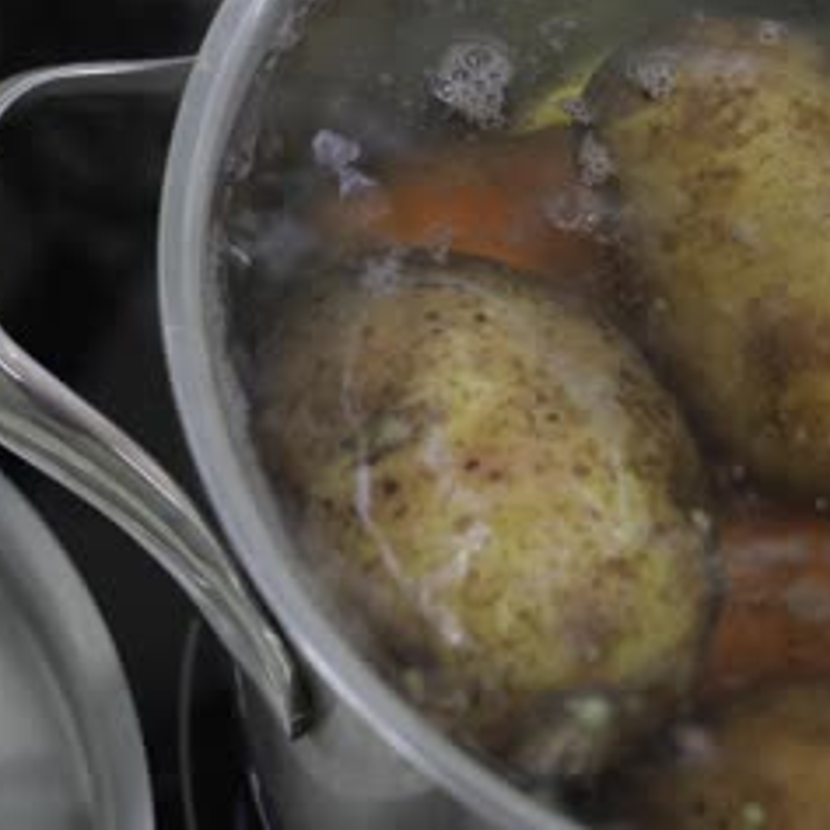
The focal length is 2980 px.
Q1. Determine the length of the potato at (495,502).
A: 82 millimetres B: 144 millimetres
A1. A

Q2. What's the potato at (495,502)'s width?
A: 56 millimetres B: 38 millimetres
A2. A

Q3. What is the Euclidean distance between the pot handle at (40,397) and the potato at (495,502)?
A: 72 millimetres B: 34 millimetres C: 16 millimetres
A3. A

